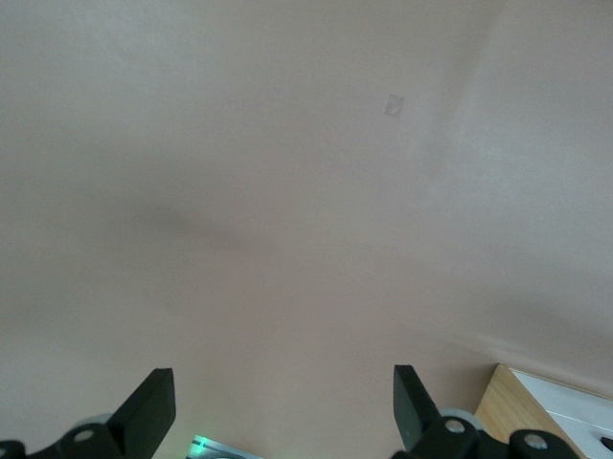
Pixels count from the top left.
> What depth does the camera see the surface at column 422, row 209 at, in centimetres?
55.9 cm
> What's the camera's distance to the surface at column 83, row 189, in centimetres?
56.6 cm
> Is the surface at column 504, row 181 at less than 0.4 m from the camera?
no
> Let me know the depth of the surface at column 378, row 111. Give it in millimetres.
530 mm
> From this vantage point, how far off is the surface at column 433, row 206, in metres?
0.557 m
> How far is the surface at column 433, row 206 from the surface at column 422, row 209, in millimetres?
17 mm
